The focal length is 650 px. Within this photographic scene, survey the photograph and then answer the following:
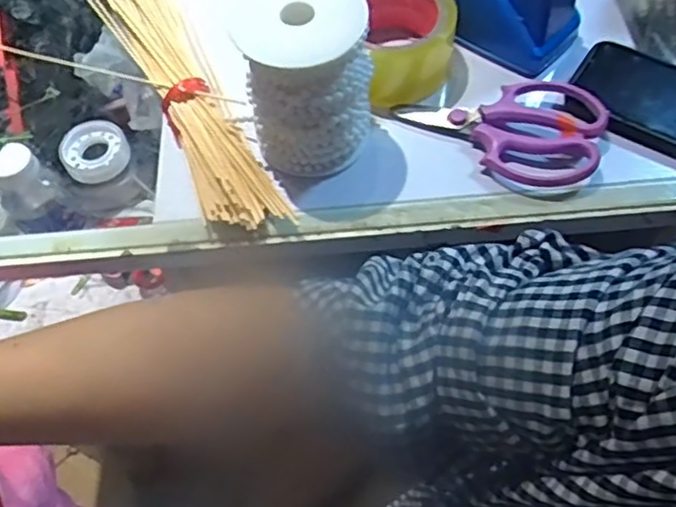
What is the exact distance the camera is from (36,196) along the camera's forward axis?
0.64 meters

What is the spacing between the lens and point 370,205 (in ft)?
1.61

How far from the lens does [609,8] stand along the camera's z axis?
0.58 m

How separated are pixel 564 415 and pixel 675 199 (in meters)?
0.30

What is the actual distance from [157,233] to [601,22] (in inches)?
16.25

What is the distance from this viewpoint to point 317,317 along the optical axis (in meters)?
0.30

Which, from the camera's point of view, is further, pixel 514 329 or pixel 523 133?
pixel 523 133

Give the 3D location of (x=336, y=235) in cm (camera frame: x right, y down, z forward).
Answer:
(-0.1, -1.4, 48.2)

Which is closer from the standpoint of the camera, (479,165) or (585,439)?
(585,439)

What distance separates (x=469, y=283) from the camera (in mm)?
280

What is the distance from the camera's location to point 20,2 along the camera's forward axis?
63.6 cm

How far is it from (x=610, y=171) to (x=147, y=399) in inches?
14.59

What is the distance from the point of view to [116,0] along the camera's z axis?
23.15 inches

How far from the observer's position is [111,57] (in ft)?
1.96

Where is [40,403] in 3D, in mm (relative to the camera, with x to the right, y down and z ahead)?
(-138, 69, 303)

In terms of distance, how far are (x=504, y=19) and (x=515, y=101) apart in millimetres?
74

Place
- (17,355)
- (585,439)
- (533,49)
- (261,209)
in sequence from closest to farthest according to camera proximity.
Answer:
(585,439)
(17,355)
(261,209)
(533,49)

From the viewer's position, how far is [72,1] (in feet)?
2.09

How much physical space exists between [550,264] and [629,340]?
2.49 inches

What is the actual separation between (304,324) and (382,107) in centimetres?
28.4

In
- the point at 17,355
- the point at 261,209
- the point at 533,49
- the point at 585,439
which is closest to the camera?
the point at 585,439

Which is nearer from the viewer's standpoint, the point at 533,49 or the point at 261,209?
the point at 261,209

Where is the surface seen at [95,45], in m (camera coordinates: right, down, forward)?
(-0.225, -0.193, 0.606)
